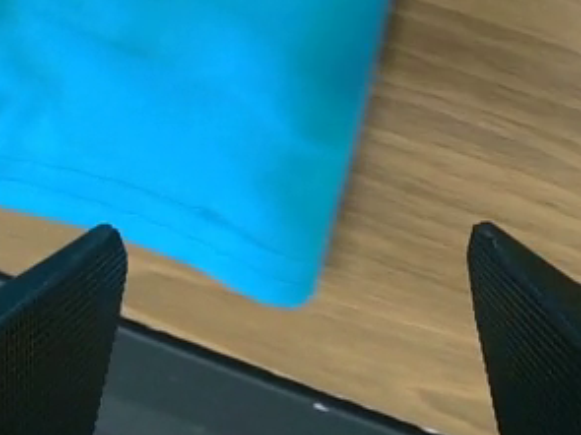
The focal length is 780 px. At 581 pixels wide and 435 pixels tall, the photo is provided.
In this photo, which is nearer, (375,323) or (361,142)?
(361,142)

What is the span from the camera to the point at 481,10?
0.158 metres

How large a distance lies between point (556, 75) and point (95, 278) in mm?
104

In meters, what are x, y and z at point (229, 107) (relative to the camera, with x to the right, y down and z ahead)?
(-0.015, -0.027, 0.189)

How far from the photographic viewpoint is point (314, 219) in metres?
0.200

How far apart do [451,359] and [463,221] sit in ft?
0.176

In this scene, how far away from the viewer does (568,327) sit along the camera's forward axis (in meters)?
0.094

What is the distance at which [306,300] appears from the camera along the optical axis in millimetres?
214

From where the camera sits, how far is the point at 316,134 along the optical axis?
0.610 ft

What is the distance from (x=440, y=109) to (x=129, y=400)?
0.175 meters

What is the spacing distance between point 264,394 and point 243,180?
97mm

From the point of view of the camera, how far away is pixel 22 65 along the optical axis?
19.2 cm

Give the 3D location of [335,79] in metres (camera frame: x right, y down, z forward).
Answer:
(0.010, -0.032, 0.175)

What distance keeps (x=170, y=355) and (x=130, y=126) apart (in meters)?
0.098

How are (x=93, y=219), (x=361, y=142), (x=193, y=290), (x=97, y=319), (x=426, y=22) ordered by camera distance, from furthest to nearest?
(x=193, y=290), (x=93, y=219), (x=361, y=142), (x=426, y=22), (x=97, y=319)

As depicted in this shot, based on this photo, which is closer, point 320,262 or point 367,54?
point 367,54

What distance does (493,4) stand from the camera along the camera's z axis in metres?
0.157

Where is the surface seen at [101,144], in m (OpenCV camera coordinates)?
(-0.049, -0.019, 0.203)

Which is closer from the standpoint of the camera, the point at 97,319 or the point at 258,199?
the point at 97,319

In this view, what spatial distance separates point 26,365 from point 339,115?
98mm

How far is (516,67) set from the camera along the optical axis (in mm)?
165

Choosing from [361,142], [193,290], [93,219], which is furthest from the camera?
[193,290]

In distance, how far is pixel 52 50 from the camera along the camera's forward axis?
0.191 meters
